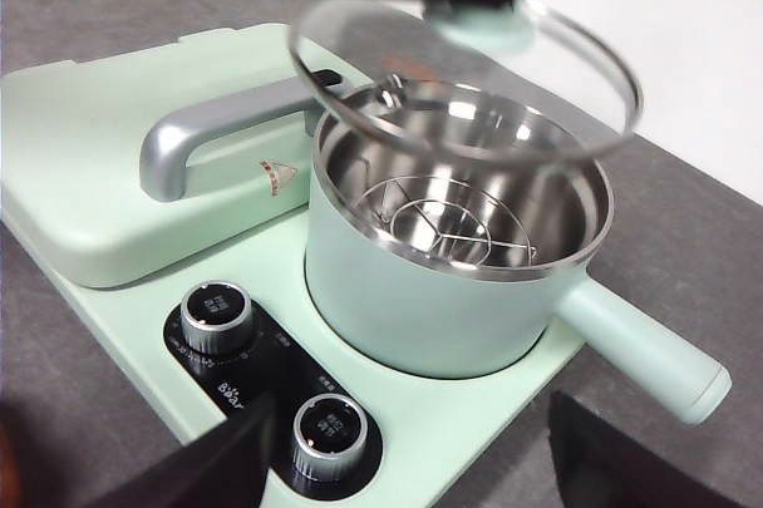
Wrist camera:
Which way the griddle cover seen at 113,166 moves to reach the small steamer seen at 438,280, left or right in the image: right.
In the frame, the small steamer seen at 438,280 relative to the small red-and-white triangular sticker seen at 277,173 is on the right.
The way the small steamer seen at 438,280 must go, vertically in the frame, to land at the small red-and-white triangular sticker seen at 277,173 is up.
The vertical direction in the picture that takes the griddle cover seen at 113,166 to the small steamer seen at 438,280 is down.
